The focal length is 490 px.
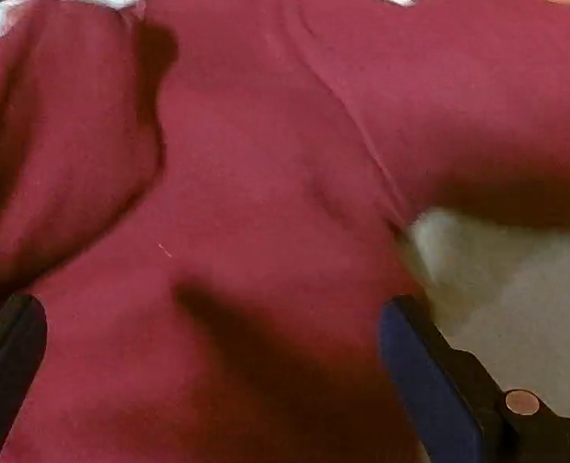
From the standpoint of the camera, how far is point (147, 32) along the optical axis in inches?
10.30

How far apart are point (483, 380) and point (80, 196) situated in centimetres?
17.8

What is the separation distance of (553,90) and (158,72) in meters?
0.191

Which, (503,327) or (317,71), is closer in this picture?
(503,327)

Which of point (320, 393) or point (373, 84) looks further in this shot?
point (373, 84)

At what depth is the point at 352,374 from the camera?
0.516 ft

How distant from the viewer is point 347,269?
175 millimetres

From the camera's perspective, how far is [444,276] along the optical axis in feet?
0.594

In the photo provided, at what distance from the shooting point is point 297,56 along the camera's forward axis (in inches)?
9.01

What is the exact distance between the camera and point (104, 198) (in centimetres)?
20.6

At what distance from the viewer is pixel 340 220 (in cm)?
18.5

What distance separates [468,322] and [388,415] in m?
0.046

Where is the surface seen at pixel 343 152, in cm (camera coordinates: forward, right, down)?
(19.5, 2.4, -3.1)

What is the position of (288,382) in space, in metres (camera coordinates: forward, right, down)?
(0.159, 0.002, 0.050)

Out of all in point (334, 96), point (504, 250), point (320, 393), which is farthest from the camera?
point (334, 96)

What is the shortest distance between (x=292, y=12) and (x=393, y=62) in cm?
7.8

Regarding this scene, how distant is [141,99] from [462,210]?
0.156 meters

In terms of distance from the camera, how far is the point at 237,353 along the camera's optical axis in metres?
0.166

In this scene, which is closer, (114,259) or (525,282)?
(525,282)

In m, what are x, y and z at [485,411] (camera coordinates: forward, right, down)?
(0.077, 0.036, 0.032)

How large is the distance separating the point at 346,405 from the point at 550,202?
10.8cm

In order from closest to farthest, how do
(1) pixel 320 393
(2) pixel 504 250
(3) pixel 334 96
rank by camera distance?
(1) pixel 320 393, (2) pixel 504 250, (3) pixel 334 96

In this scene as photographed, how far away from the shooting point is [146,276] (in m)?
0.189
